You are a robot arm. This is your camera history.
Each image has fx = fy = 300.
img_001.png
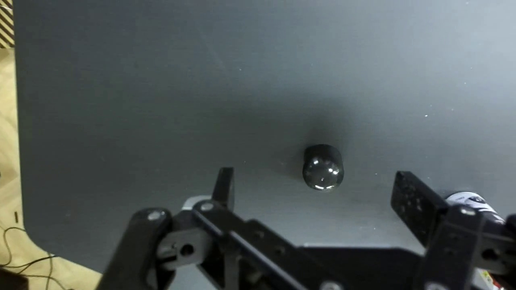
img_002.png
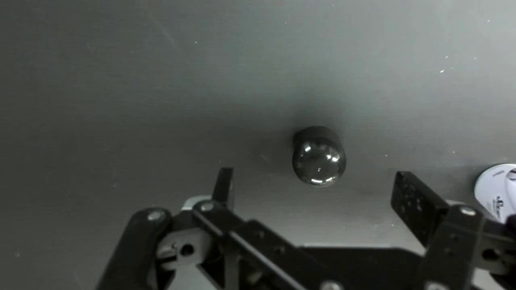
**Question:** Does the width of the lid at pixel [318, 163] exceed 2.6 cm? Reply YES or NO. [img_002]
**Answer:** YES

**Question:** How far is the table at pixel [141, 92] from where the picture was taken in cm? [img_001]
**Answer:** 42.5

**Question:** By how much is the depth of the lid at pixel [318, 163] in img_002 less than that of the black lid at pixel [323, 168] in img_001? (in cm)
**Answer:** 8.8

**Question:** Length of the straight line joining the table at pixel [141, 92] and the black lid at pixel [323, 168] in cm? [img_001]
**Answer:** 27.6

